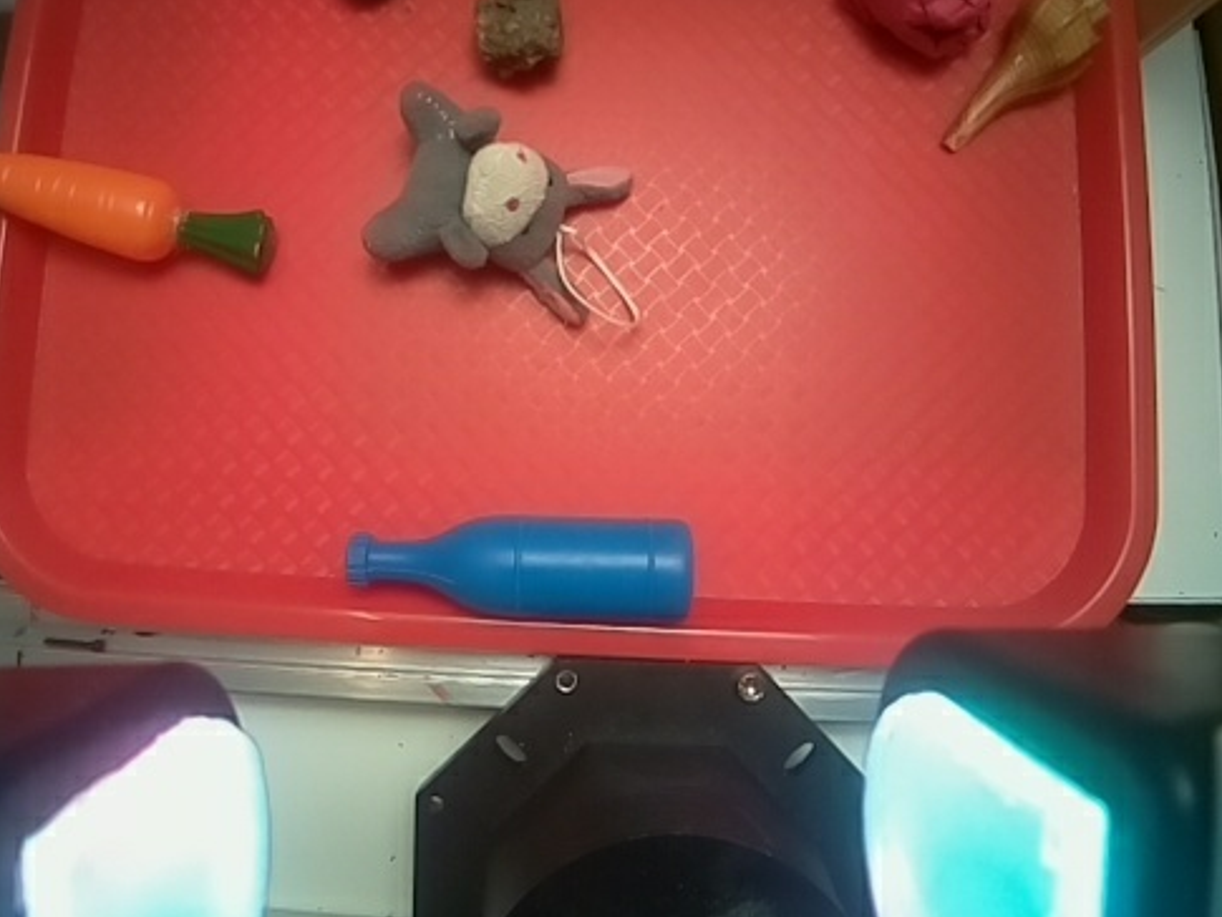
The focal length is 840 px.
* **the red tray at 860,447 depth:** 0.287 metres.
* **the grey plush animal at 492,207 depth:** 0.259 metres.
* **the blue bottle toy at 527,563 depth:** 0.258 metres.
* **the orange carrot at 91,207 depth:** 0.278 metres.
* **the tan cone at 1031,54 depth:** 0.284 metres.
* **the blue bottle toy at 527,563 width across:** 0.031 metres.
